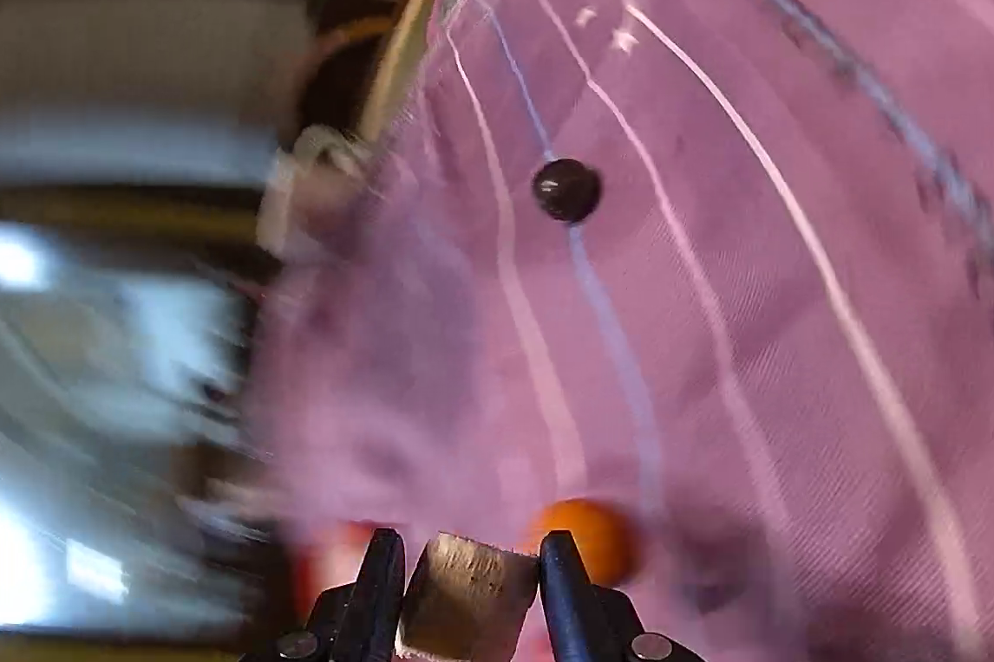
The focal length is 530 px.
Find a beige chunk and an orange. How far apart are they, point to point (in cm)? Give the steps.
Beige chunk: pixel (467, 600), depth ≈ 10.9 cm
Orange: pixel (602, 533), depth ≈ 17.3 cm
Offset in the image plane ≈ 4.6 cm
Depth offset = 17.3 − 10.9 = 6.4 cm
Straight-line distance = √(offset in the image plane² + depth offset²) = √(4.6² + 6.4²) = 7.9 cm
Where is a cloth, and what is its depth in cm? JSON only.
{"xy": [853, 334], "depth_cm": 9.6}
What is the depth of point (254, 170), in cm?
185.6
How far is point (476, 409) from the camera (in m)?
0.269
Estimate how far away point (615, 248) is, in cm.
18.5
